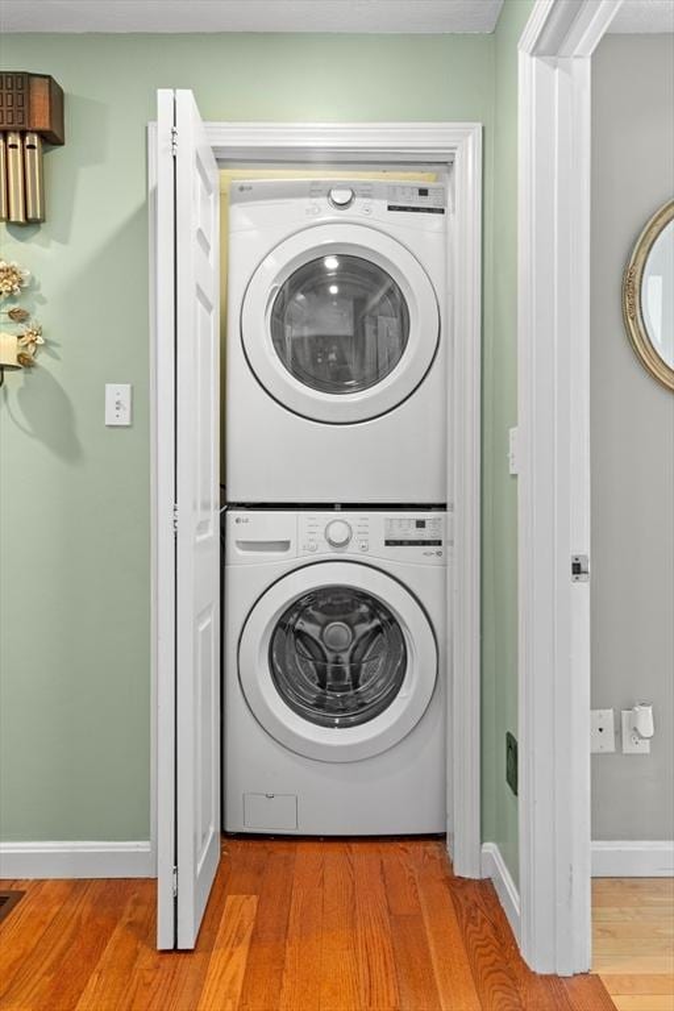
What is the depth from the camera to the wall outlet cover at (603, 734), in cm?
246.1
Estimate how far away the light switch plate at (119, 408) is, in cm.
243.4
